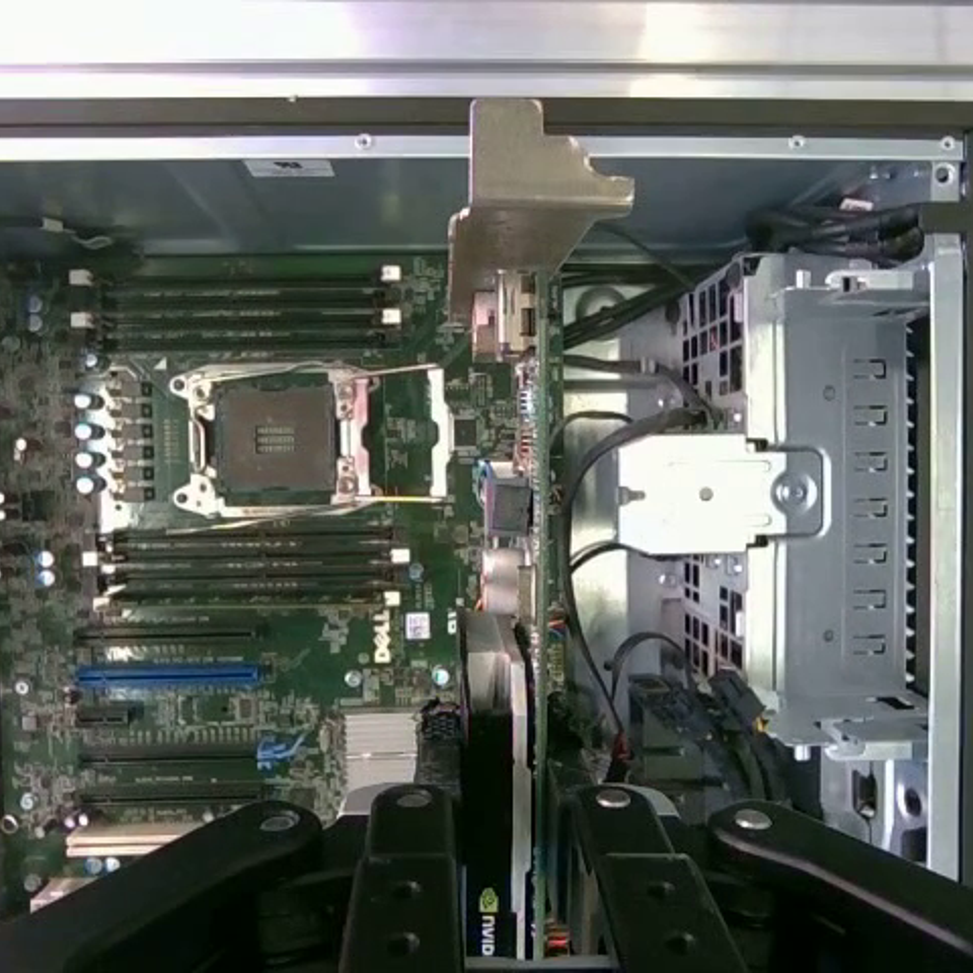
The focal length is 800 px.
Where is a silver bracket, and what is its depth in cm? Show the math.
Location: (696, 491)
Opposite edges: (619, 494), (819, 494)
Size in the image = 819 - 619 = 200 px
True size: about 8.2 cm
Distance from the camera = focal length * true size / size in the image = 800 * 8.2 / 200 = 32.8 cm
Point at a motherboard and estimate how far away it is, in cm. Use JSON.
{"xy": [236, 507], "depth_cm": 39.4}
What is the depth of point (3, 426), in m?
0.390
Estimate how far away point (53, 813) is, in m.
0.398
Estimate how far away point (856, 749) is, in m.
0.269
